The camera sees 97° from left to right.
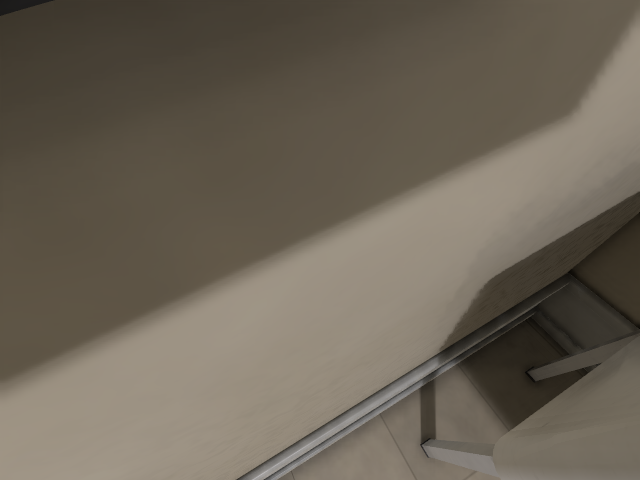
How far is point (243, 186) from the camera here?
0.092 metres

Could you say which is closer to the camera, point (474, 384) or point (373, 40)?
point (373, 40)

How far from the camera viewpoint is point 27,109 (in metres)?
0.056

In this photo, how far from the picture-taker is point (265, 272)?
13.1cm

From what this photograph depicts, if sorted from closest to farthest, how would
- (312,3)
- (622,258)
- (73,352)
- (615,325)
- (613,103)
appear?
(312,3) → (73,352) → (613,103) → (622,258) → (615,325)

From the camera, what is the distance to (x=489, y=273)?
357 millimetres

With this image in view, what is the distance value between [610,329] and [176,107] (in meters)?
1.137

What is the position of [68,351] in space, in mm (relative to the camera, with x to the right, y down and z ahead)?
(-95, 42, 108)

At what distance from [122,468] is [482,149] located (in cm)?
34.5

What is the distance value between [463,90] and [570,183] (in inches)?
8.63

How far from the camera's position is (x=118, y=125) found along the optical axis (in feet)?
0.212

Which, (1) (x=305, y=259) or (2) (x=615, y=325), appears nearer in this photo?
(1) (x=305, y=259)

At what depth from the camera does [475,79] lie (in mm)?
107

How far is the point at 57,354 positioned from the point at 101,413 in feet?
0.232

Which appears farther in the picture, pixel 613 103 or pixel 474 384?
pixel 474 384

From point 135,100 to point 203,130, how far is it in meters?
0.015

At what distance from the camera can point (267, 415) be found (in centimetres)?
34.0

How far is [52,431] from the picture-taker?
0.143 metres

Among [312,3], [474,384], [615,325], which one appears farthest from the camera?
[474,384]

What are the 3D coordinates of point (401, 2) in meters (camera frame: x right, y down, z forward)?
(0.021, -0.062, 0.074)

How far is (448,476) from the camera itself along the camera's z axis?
2.588ft

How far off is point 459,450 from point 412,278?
1.714 ft

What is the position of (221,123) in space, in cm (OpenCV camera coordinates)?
(-2.6, -3.0, 7.5)
